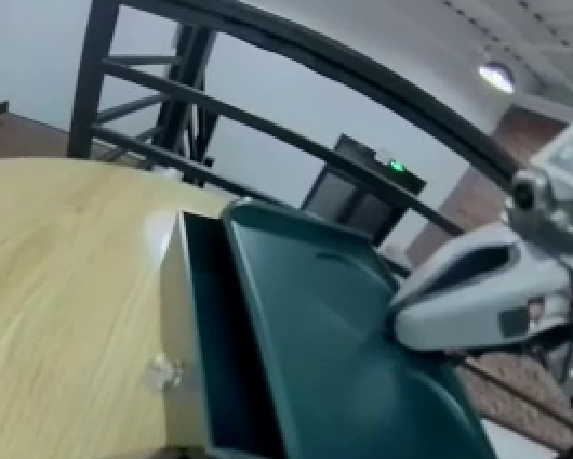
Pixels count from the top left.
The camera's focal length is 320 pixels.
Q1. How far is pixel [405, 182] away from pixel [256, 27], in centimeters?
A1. 559.2 cm

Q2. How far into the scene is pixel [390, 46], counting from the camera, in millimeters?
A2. 5131 mm

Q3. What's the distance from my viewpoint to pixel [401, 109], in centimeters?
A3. 75.8 cm

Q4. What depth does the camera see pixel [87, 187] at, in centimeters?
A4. 29.6 cm

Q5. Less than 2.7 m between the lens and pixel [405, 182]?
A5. nope

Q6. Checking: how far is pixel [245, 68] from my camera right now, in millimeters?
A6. 4975 mm

